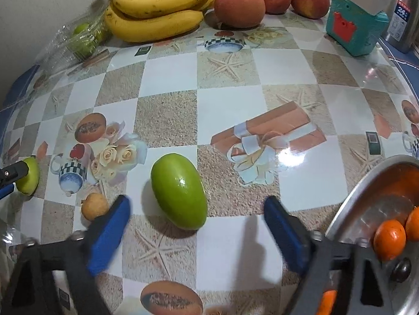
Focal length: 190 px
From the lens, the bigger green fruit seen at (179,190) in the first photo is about 11.7 cm away.
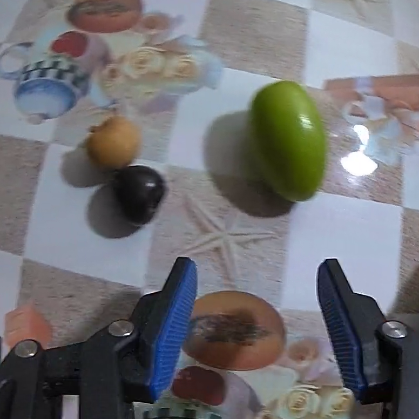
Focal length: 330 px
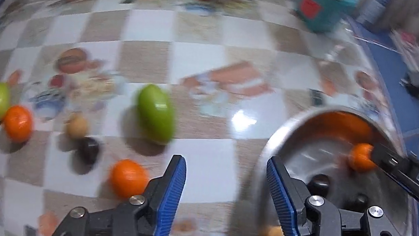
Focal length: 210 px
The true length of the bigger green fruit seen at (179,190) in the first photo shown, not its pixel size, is 5.6 cm.
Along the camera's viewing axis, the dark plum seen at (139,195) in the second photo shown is 13.7 cm out.
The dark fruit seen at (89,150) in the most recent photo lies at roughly 15.5 cm from the camera.
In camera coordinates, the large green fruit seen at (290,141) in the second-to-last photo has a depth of 14.2 cm.
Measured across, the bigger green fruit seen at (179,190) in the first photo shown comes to 3.3 cm.
